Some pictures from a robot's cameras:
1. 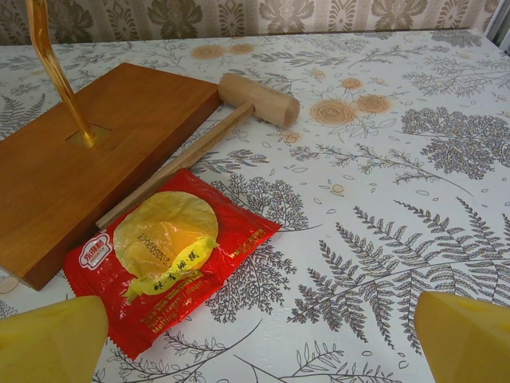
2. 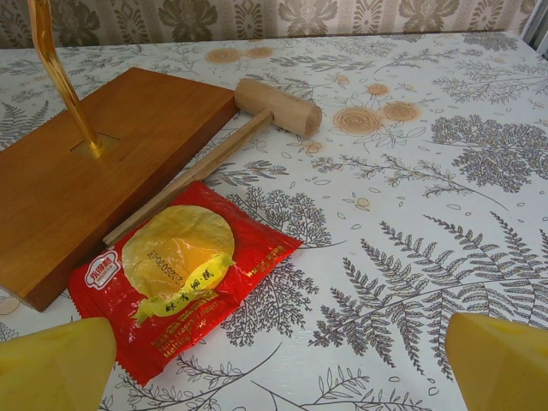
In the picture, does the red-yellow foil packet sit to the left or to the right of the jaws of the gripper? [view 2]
Left
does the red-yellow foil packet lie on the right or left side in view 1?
Left
